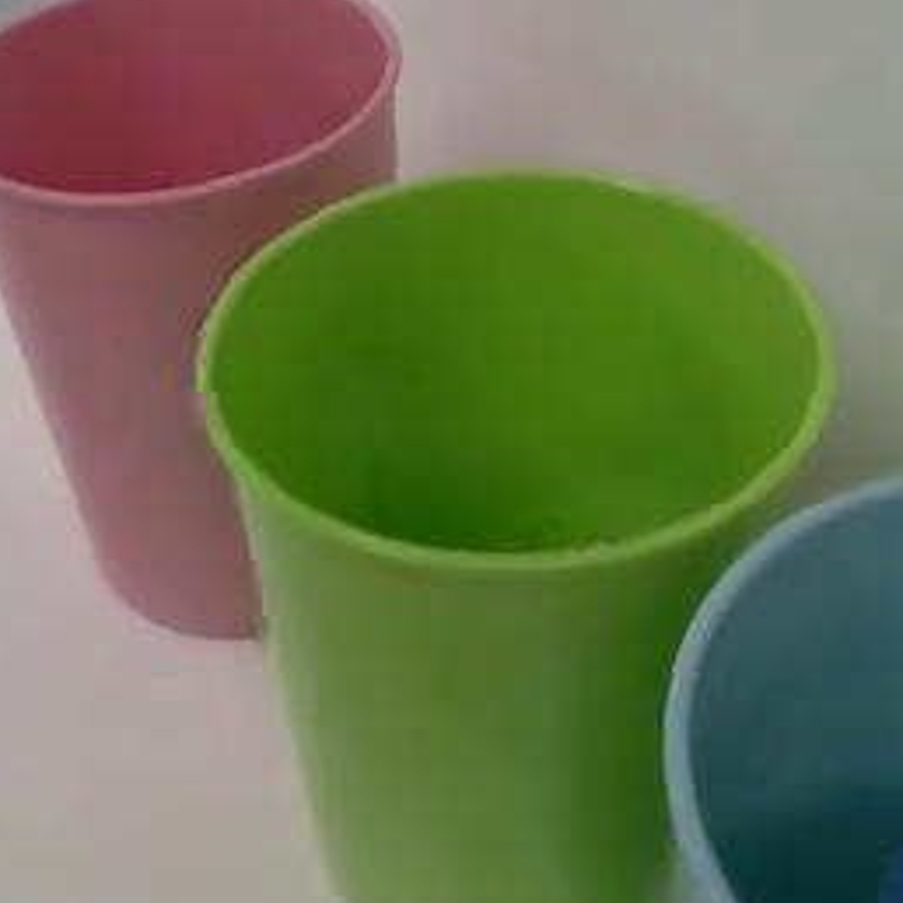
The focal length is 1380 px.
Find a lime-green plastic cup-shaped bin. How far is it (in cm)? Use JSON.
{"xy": [481, 498], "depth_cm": 50.2}
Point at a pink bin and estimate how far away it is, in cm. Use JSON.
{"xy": [75, 229], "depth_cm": 43.9}
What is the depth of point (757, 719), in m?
0.333
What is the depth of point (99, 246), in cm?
44.2
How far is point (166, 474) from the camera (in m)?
0.522
